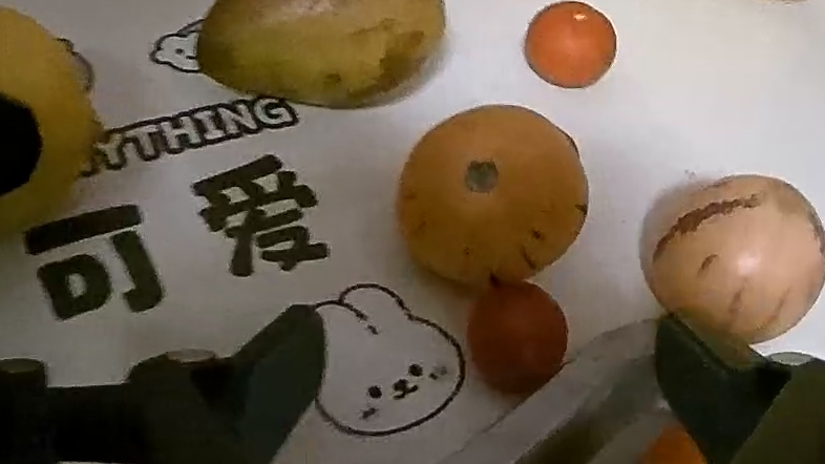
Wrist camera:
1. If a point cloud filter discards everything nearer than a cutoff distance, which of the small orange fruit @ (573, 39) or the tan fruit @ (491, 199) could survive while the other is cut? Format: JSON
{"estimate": "the small orange fruit"}
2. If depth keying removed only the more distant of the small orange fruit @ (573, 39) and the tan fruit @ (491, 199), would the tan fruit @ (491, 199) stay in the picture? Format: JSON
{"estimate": "yes"}
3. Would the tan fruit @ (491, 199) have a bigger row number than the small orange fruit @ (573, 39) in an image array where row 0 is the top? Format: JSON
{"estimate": "yes"}
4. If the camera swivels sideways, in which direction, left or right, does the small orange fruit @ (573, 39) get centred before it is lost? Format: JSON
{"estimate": "right"}
